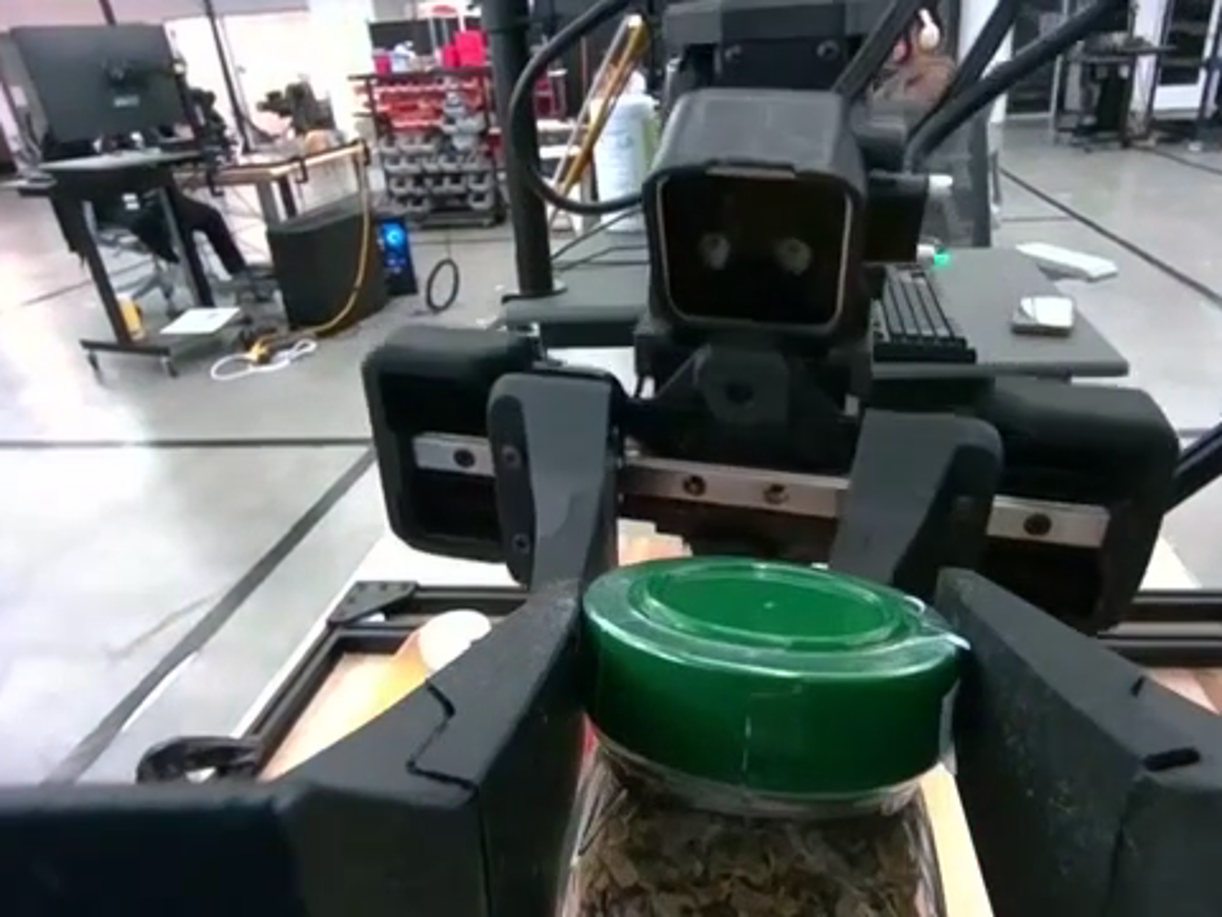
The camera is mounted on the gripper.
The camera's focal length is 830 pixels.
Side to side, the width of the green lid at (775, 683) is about 3.7 centimetres.
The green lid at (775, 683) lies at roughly 7.9 centimetres from the camera.
